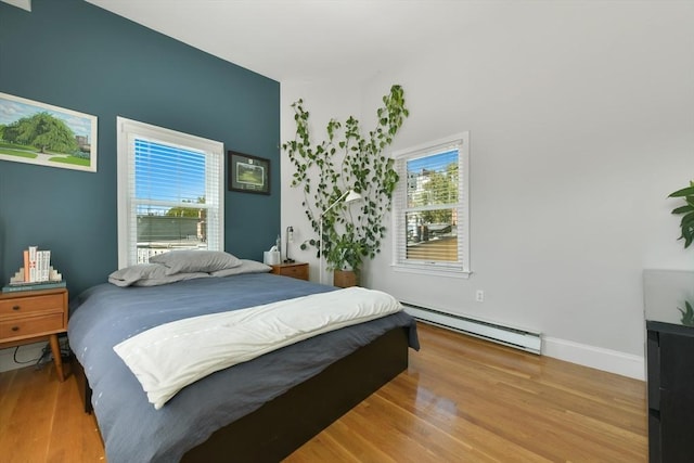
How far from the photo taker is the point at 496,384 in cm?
190

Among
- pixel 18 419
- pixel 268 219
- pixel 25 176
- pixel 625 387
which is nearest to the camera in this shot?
pixel 18 419

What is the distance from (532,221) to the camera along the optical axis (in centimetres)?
243

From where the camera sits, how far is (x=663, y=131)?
1890 millimetres

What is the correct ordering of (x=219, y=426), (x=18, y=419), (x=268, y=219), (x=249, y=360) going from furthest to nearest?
(x=268, y=219) → (x=18, y=419) → (x=249, y=360) → (x=219, y=426)

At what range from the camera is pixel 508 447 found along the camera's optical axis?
1339 millimetres

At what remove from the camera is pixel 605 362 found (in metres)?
2.07

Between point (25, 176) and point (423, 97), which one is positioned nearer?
point (25, 176)

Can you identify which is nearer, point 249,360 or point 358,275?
point 249,360

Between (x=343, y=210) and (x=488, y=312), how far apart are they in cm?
216

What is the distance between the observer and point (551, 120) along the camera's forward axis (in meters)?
2.32

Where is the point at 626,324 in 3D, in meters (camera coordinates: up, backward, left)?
(-0.67, -2.01, -2.00)

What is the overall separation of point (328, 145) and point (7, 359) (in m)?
3.65

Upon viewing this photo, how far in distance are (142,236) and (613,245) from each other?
13.4 feet

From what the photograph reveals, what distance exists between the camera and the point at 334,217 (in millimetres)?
3883

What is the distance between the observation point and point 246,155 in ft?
11.7

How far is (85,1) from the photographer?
248 centimetres

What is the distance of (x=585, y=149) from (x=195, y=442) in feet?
9.72

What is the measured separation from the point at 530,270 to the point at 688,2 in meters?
2.01

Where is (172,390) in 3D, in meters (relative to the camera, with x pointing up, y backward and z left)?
(-0.52, -0.91, 0.57)

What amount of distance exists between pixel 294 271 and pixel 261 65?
263 centimetres

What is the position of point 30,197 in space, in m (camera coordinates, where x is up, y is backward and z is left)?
(0.27, -2.22, 2.51)

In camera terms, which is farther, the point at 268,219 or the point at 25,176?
the point at 268,219
